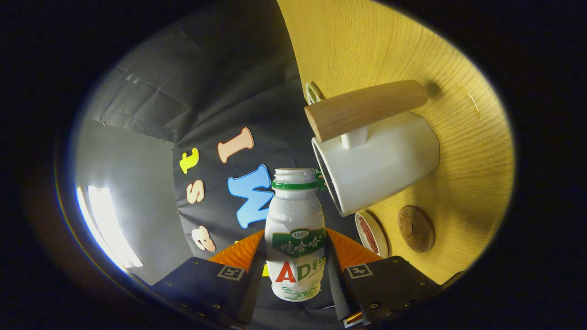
**Question:** What's the depth to the round brown coaster seen at 416,228 in metres? Number only.
**Answer:** 0.133

**Question:** So how far away from us is the wooden handle seen at 364,109 in this picture in metres? Number only.
**Answer:** 0.058

**Question:** I need the actual distance from the white cup seen at 380,161 to the spot at 415,226, not the on-screen one. Report lengths in metres. Number only.
**Answer:** 0.141

**Question:** Let me know whether the spot at 197,217 is farther from the camera than 0.5 meters. True or false?
**Answer:** true

